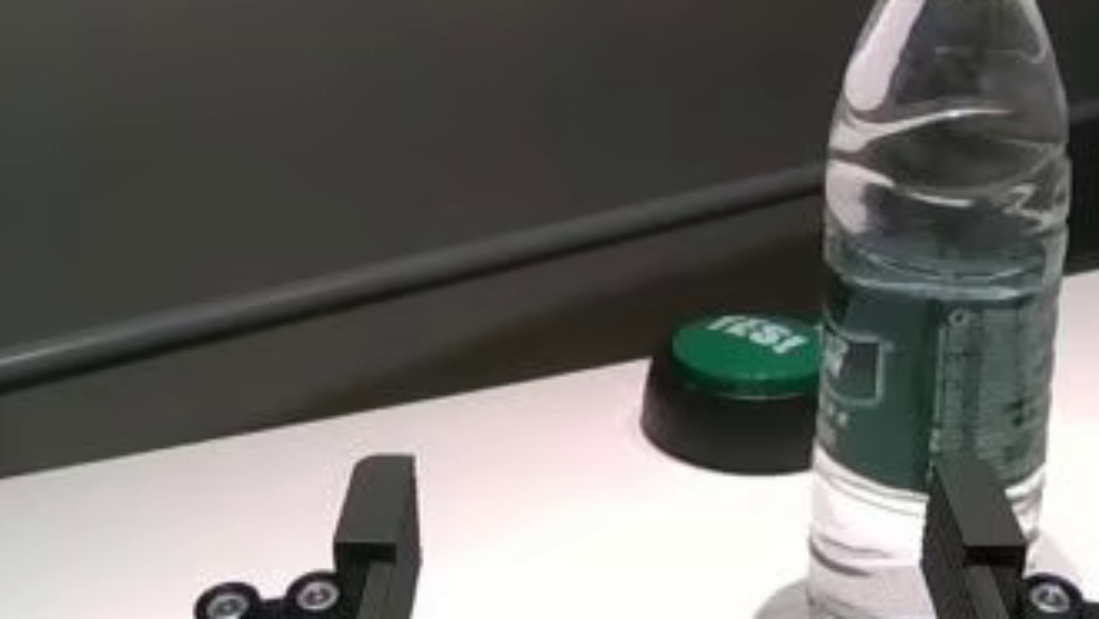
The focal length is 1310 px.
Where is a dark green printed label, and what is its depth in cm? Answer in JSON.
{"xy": [930, 377], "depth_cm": 32.5}
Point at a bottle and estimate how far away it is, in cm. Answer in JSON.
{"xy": [944, 178], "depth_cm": 31.5}
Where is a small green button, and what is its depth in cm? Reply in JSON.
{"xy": [737, 357], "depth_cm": 48.5}
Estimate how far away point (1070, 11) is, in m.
1.278
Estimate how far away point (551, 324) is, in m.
1.070
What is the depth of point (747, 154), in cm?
112.1
